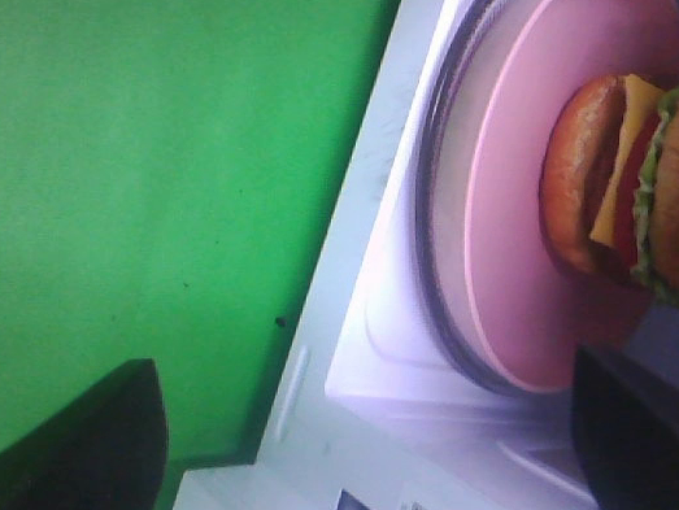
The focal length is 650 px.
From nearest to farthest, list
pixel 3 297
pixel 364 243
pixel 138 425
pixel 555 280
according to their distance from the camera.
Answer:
1. pixel 138 425
2. pixel 3 297
3. pixel 364 243
4. pixel 555 280

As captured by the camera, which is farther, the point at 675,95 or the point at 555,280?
the point at 555,280

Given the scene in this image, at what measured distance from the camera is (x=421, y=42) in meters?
0.271

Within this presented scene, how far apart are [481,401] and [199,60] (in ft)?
0.718

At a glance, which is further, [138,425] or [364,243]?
[364,243]

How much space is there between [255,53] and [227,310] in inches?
4.31

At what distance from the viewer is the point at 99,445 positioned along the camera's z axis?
0.096 m

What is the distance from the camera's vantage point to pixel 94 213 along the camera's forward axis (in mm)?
238

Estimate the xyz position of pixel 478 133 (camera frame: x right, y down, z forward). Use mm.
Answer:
(52, -46, 239)

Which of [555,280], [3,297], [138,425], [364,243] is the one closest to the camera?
[138,425]

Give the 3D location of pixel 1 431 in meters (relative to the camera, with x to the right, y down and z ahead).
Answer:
(-0.041, 0.021, 0.082)

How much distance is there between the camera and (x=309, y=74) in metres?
0.284

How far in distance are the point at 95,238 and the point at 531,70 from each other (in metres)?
0.205

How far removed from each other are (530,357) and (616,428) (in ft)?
0.690

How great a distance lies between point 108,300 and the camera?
25.0 cm

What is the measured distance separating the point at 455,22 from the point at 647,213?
0.384 feet

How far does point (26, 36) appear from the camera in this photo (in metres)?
0.211

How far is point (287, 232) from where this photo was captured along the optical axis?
29.5 centimetres

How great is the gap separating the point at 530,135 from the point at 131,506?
0.255m

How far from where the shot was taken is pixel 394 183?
0.888 feet

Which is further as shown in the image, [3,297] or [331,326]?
[331,326]

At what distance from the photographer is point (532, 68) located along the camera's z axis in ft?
0.987

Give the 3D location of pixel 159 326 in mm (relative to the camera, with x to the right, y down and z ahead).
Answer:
(-73, 29, 266)
